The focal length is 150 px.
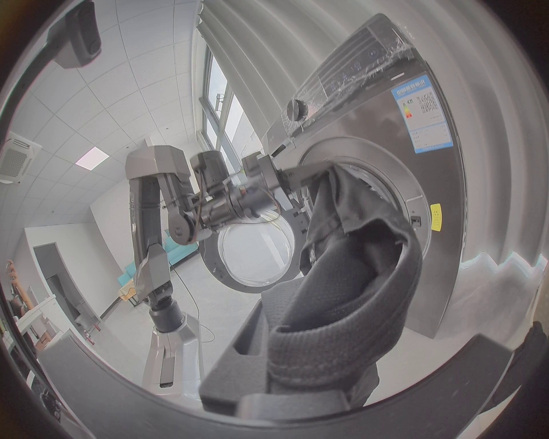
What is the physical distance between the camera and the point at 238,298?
3.569ft

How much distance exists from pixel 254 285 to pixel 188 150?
14.183ft

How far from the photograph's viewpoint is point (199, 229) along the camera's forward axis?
22.8 centimetres

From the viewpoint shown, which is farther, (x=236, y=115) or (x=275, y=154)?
(x=236, y=115)

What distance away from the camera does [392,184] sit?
0.816ft

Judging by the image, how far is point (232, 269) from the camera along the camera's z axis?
0.553 m

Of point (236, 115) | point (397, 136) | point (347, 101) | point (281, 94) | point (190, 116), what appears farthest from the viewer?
point (190, 116)

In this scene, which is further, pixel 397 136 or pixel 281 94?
pixel 281 94

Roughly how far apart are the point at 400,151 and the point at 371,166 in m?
0.077

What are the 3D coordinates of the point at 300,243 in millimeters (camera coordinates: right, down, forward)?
(102, 97, 586)

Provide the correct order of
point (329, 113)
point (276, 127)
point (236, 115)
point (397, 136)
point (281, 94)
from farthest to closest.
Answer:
point (236, 115), point (281, 94), point (276, 127), point (329, 113), point (397, 136)

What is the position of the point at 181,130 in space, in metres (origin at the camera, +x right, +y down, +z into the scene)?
(-2.229, -2.150, 2.879)

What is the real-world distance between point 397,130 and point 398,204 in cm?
14.9

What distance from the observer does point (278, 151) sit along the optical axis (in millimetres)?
512

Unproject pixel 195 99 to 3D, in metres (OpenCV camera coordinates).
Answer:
(-1.559, -2.356, 2.191)

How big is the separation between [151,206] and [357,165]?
44.1 centimetres

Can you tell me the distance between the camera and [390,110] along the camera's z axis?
17.0cm

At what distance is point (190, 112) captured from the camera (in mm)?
2489

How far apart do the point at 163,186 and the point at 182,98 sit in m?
3.197

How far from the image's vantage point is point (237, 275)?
0.558 meters

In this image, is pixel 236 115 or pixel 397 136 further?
pixel 236 115

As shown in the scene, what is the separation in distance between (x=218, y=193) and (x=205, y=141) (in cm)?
420.8

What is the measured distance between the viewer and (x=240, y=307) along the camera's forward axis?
38.08 inches
